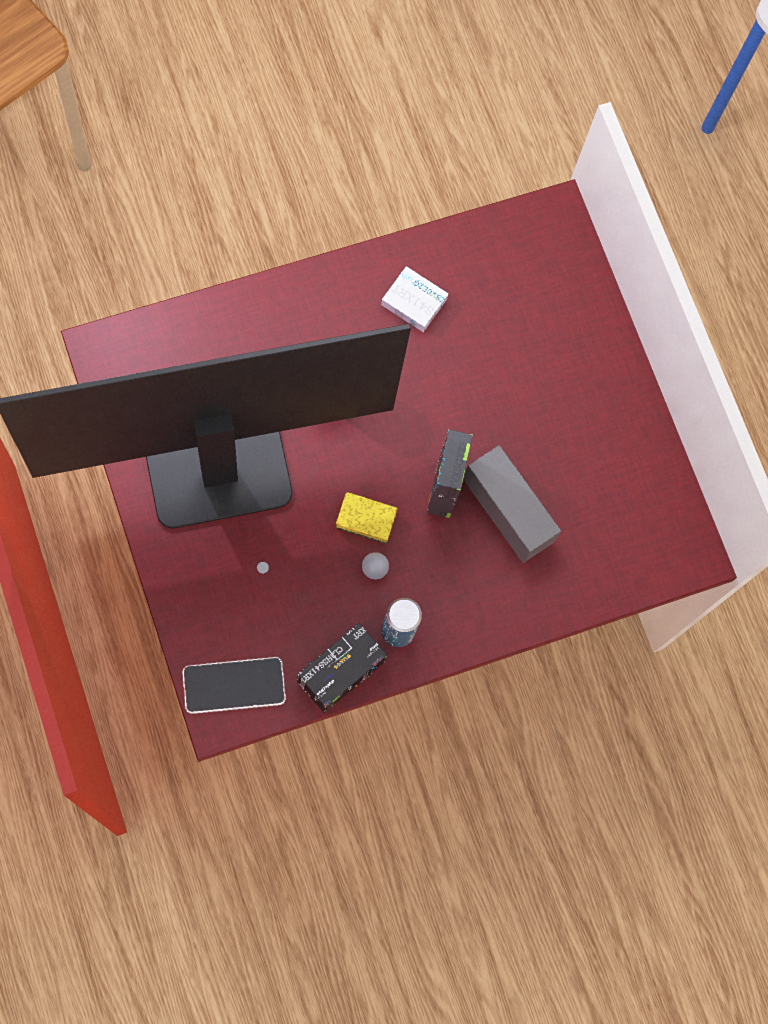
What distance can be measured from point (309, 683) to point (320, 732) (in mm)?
703

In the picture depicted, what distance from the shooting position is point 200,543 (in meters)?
2.634

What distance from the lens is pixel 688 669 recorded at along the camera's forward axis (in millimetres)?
3278

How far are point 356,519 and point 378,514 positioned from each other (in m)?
0.036

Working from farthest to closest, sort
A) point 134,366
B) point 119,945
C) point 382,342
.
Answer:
point 119,945 > point 134,366 > point 382,342

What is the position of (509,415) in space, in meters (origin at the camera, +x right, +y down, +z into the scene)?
(0.207, -0.159, 2.724)

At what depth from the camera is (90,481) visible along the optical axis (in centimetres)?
329.9

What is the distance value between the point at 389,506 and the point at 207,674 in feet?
1.287

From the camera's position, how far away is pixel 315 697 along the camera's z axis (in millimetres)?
2530

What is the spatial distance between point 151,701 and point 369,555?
780 millimetres

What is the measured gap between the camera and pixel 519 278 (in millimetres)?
2788

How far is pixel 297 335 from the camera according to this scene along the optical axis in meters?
2.736

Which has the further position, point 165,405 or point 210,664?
point 210,664

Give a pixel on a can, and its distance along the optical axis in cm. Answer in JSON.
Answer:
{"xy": [401, 622], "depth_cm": 248.5}

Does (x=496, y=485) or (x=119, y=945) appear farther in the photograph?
(x=119, y=945)

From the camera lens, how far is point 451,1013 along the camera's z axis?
307.9 cm

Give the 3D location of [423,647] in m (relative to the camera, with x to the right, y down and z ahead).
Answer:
(0.062, 0.214, 2.614)

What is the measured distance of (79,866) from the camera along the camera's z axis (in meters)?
3.105
